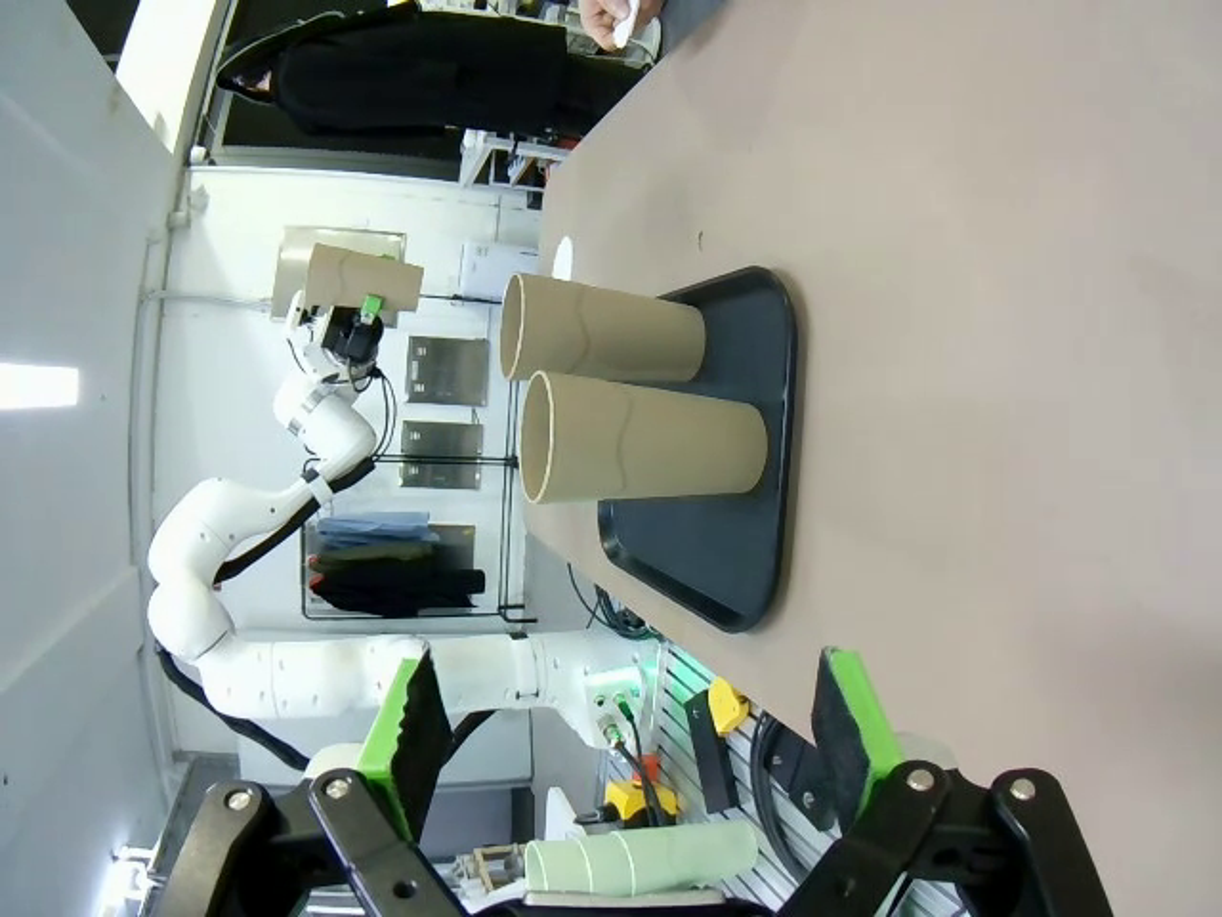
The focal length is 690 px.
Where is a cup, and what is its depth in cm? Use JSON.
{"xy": [562, 325], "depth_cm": 50.3}
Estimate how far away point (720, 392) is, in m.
0.54
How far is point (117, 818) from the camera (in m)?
2.88
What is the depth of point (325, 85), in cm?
194.4
